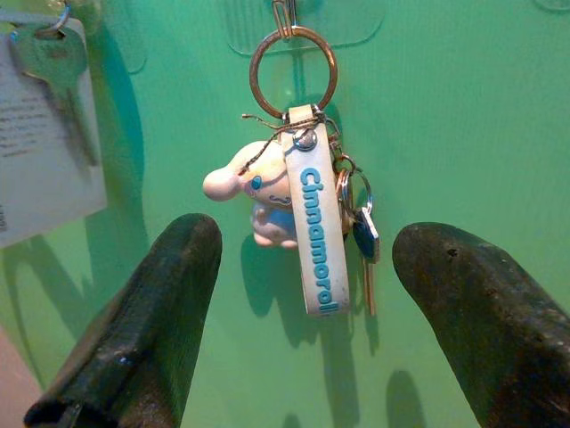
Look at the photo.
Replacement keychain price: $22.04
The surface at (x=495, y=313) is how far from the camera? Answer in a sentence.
It's roughly 6.4 cm from the lens.
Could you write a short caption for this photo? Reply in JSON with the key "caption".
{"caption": "A character keychain hanging against a green surface between two dark gripper fingers"}
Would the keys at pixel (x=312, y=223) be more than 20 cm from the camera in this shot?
No.
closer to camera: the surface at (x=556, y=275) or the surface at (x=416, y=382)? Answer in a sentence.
It's the surface at (x=556, y=275).
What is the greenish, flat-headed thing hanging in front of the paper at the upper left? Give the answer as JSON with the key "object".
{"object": "key"}
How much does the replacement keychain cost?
$22.04
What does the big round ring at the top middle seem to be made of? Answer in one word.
Metal
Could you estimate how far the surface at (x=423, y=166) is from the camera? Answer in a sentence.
The depth is 11.7 cm.
